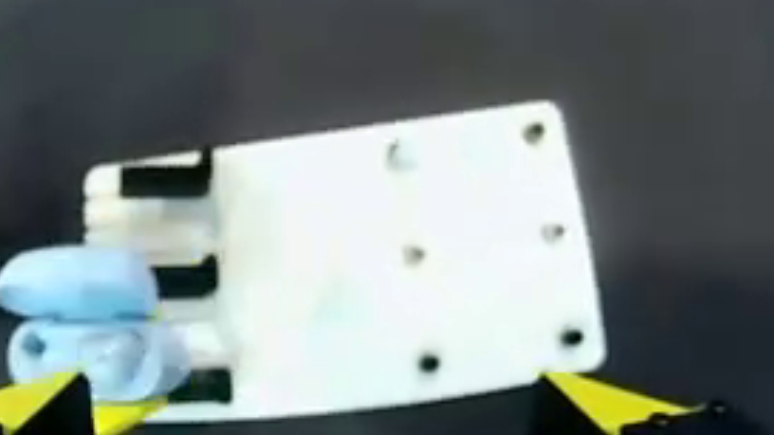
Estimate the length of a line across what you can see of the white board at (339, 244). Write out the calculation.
Actual span: about 15.8 cm
Endpoints: (323, 135), (364, 408)
Span in the image = sqrt((364 - 323)^2 + (408 - 135)^2) = 276 px
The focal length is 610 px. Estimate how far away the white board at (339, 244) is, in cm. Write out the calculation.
Distance from the camera = focal length * actual span / span in the image = 610 * 15.8 / 276 = 34.9 cm
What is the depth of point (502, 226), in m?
0.327
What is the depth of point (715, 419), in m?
0.081
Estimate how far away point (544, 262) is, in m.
0.317
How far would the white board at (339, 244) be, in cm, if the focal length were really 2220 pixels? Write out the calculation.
Distance from the camera = focal length * actual span / span in the image = 2220 * 15.8 / 276 = 127.1 cm
